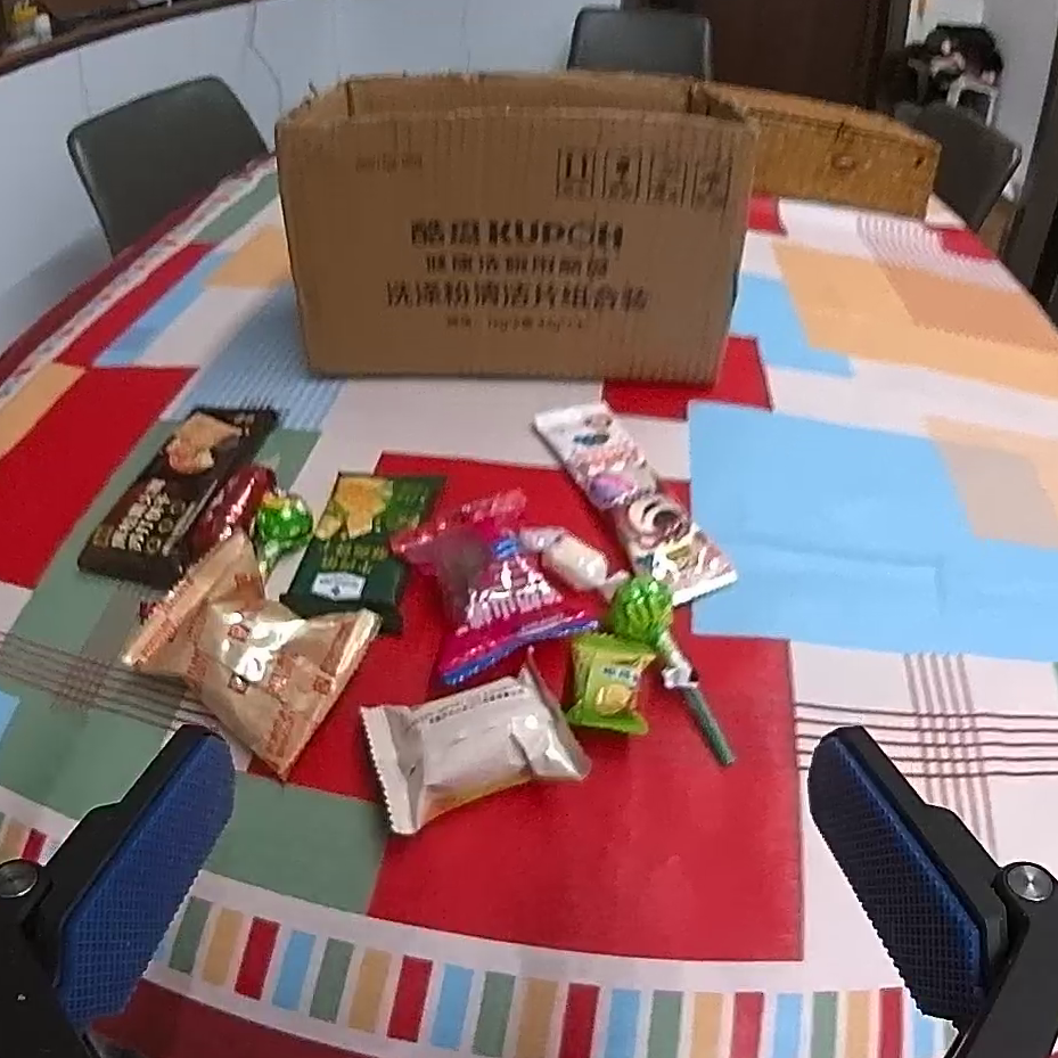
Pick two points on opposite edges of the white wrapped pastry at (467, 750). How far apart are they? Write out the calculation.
Physical span ≈ 6.3 cm
Opposite edges: (376, 775), (566, 723)
Span in the image = √((566 - 376)² + (775 - 723)²) = 197 px
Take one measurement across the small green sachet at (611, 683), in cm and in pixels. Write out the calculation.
Physical span ≈ 2.4 cm
Opposite edges: (571, 678), (640, 687)
Span in the image = √((640 - 571)² + (687 - 678)²) = 70 px
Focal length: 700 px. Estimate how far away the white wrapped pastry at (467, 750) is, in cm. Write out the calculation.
Depth = focal length × physical span / span in the image = 700 × 6.3 / 197 = 22.4 cm
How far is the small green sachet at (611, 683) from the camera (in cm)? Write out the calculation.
Depth = focal length × physical span / span in the image = 700 × 2.4 / 70 = 24.0 cm
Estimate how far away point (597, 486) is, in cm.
31.4
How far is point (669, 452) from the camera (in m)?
0.347
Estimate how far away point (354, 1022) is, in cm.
16.5
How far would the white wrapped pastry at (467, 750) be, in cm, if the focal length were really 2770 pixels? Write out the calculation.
Depth = focal length × physical span / span in the image = 2770 × 6.3 / 197 = 88.6 cm
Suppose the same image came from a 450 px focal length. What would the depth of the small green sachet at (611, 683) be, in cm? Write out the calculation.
Depth = focal length × physical span / span in the image = 450 × 2.4 / 70 = 15.4 cm
